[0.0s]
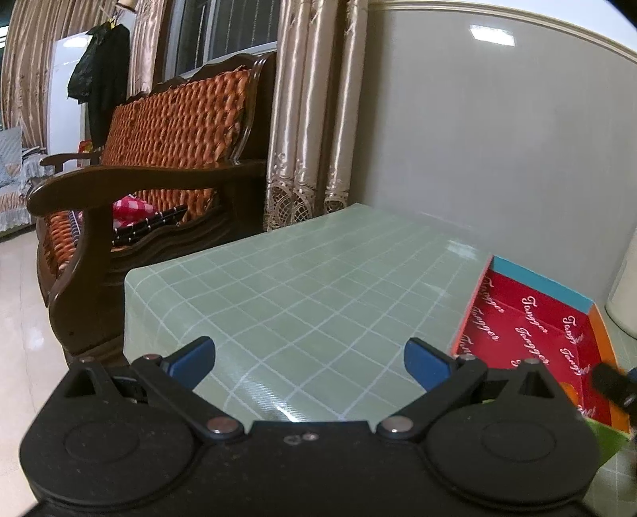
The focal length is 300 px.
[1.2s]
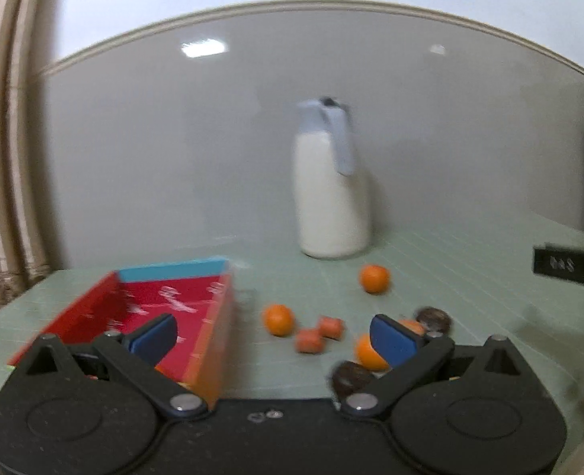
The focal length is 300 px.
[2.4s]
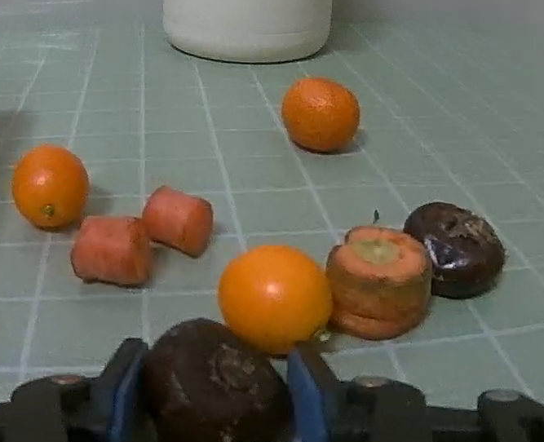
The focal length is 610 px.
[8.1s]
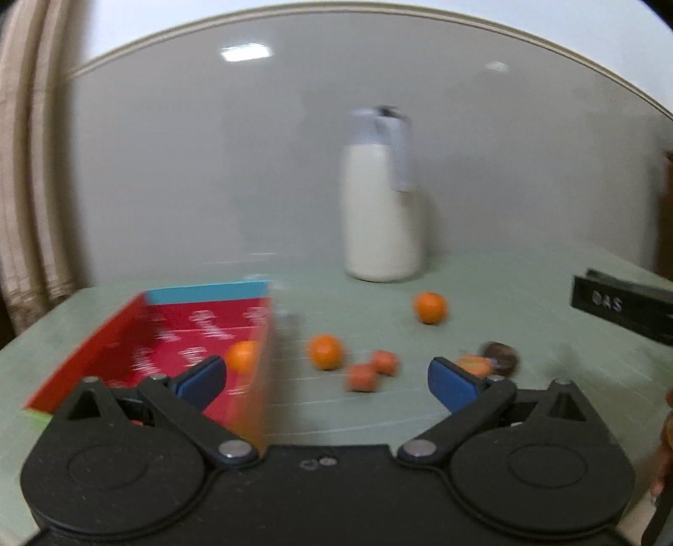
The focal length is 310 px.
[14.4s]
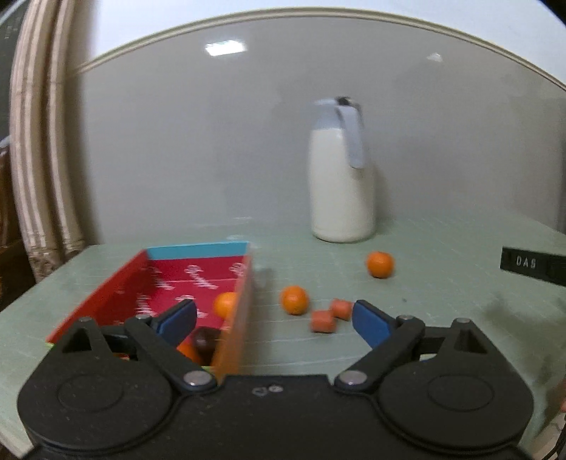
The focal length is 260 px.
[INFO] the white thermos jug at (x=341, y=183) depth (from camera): 441 millimeters
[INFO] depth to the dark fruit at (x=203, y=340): 211 millimeters
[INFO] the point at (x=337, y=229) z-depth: 472 millimeters
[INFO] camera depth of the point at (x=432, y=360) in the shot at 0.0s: 110 millimeters
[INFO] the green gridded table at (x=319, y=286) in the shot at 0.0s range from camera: 333 millimeters
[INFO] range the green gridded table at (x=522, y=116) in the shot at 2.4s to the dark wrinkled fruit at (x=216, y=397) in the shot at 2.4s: 318 millimeters
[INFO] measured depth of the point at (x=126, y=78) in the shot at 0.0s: 1372 millimeters
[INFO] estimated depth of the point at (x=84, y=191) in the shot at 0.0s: 404 millimeters
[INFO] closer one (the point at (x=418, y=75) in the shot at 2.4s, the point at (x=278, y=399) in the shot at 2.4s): the point at (x=278, y=399) in the shot at 2.4s
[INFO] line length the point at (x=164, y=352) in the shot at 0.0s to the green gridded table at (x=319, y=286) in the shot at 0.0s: 180 millimeters
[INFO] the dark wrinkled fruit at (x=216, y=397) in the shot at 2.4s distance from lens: 130 millimeters
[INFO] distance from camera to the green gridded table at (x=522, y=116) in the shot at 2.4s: 372 millimeters
